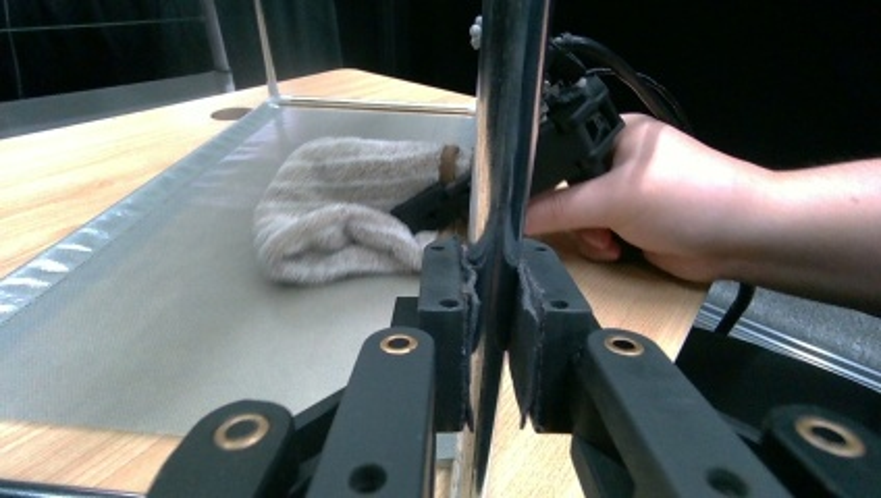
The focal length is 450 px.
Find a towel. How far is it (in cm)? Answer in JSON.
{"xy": [333, 212], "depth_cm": 26.0}
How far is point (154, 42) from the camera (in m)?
1.64
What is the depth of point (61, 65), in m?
1.51
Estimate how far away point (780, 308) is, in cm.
122.5
